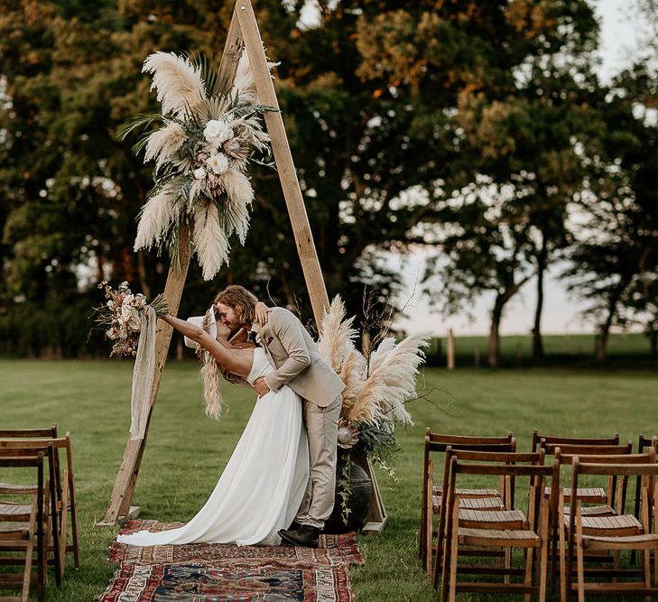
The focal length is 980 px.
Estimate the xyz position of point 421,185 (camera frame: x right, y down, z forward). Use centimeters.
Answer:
(285, -357, 3044)

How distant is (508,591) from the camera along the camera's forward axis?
5848 mm

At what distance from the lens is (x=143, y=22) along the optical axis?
28703mm

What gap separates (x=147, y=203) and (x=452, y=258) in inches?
979

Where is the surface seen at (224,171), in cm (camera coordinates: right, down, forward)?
(-86, -106, 809)

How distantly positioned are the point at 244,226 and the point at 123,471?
90.7 inches

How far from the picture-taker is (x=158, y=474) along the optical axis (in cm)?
1153

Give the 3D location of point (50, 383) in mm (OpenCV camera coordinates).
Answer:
(-6893, 2037, 24391)

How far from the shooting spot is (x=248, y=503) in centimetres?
735

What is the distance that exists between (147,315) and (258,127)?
2.00 m

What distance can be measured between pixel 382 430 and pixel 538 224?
2717cm

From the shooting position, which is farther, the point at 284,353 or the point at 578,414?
the point at 578,414

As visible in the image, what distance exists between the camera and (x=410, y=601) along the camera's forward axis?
19.9 feet

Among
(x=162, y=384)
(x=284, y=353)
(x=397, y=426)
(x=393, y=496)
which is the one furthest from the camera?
(x=162, y=384)

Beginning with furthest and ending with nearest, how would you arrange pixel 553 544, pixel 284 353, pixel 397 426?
pixel 397 426
pixel 284 353
pixel 553 544

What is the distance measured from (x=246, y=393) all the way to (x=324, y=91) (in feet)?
29.2

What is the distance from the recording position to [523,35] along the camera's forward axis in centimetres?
2866

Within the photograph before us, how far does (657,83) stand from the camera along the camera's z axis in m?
31.2

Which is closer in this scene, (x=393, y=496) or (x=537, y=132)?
(x=393, y=496)

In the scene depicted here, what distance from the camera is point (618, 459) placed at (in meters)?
5.80

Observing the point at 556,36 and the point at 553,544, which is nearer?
the point at 553,544

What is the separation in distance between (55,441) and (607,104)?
27.5 metres

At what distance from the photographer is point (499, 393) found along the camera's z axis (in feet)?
75.6
